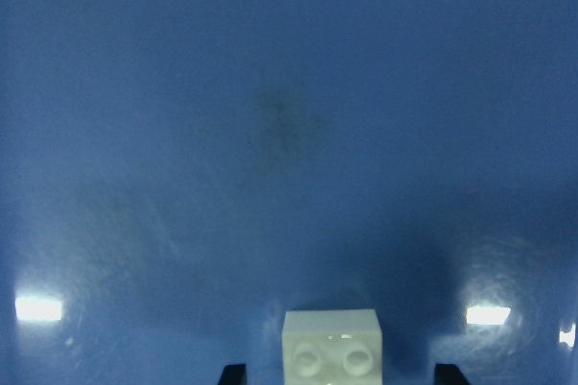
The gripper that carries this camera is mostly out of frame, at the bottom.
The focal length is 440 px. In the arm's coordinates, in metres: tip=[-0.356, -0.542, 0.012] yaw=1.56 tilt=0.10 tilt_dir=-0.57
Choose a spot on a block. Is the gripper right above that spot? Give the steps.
Block: at (331, 347)
Spot straight below the gripper: (343, 380)
Error right in the image ≈ -0.004 m
Error up in the image ≈ 0.017 m
Image right, in the arm's axes = (cos(yaw), sin(yaw)) = (cos(1.56), sin(1.56)) = (0.011, 1.000)
Image up, in the arm's axes = (-sin(yaw), cos(yaw)) = (-1.000, 0.011)
Move = error right × image right + error up × image up = -0.004 × (0.011, 1.000) + 0.017 × (-1.000, 0.011) = (-0.017, -0.004) m
Goal = tip + move = (-0.356, -0.542) + (-0.017, -0.004) = (-0.373, -0.546) m
Length of the move = √((-0.017)² + (-0.004)²) = 0.017 m
Lined up (within 0.02 m)? 0.017 < 0.02, so yes
